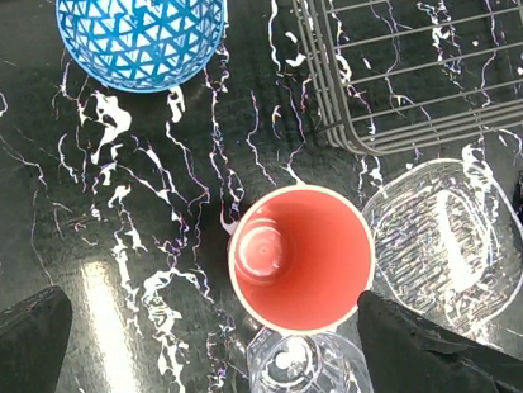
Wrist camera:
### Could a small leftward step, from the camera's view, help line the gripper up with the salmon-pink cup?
no

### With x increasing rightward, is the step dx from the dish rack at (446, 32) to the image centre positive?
no

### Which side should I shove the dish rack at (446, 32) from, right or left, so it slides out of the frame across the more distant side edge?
right

